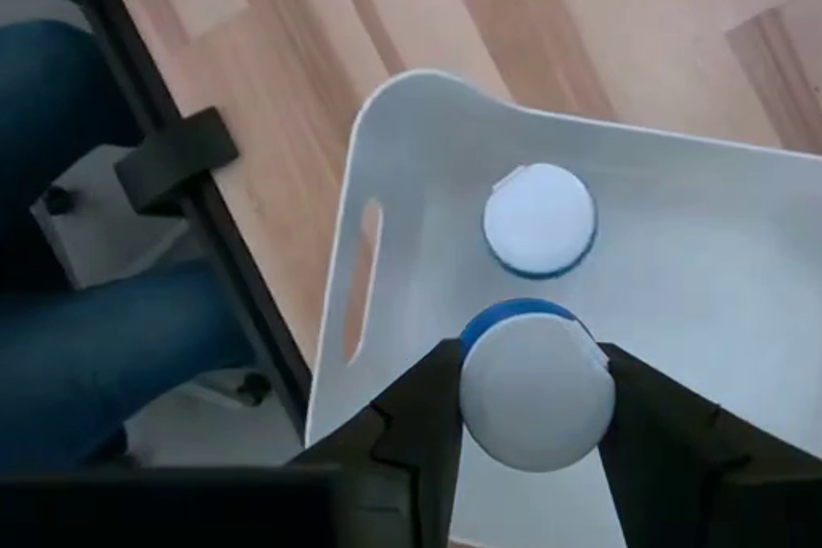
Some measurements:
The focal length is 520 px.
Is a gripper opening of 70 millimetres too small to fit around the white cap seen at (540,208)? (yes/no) No
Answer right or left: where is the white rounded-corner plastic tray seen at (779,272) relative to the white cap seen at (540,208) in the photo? right
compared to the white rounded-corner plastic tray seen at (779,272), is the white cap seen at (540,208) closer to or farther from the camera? closer
